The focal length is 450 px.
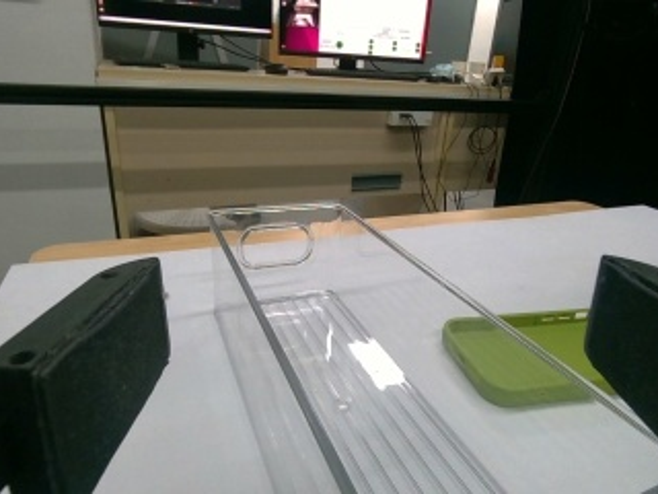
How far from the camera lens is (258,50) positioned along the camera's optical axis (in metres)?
1.982

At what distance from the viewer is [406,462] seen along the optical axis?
0.677 feet

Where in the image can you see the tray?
[303,309]

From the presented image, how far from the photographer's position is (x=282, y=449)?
0.164 m

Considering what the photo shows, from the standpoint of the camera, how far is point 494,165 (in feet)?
6.105

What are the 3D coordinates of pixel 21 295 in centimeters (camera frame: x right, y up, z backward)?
(-22.6, -3.6, -32.4)

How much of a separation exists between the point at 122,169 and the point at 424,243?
1.146 m

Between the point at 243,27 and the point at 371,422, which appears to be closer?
the point at 371,422

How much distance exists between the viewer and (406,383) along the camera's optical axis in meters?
0.259

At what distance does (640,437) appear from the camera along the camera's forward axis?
0.144 metres

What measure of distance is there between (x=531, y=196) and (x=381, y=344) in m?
1.434

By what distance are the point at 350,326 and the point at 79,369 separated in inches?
10.21

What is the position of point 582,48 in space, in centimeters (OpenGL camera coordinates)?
(78.5, 61.4, -136.6)

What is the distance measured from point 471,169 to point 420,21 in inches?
24.82

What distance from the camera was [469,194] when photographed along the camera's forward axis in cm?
185.4

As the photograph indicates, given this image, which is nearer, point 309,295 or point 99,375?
point 99,375

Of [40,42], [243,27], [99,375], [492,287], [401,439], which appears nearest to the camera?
[99,375]

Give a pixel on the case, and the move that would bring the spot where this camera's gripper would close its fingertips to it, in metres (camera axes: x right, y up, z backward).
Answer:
(519,355), offset (0.067, -0.038, -0.068)

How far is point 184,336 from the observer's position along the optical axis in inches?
11.32
